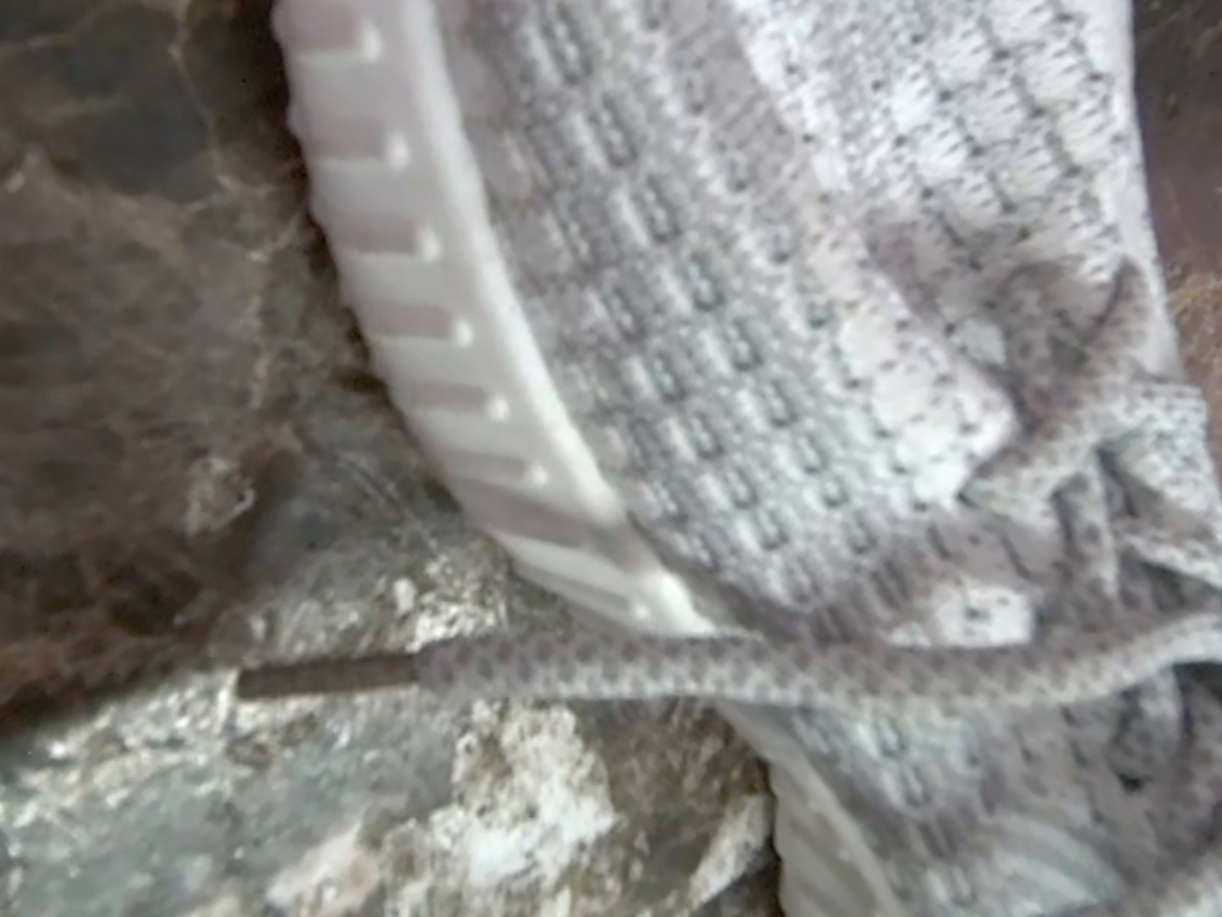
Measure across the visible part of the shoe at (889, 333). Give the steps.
True span ≈ 7.6 cm
Endpoints: (413, 429), (1159, 279)
Span in pixels = √((1159 - 413)² + (429 - 279)²) = 761 px
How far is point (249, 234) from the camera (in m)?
0.10
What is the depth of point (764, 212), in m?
0.09
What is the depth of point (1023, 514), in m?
0.11
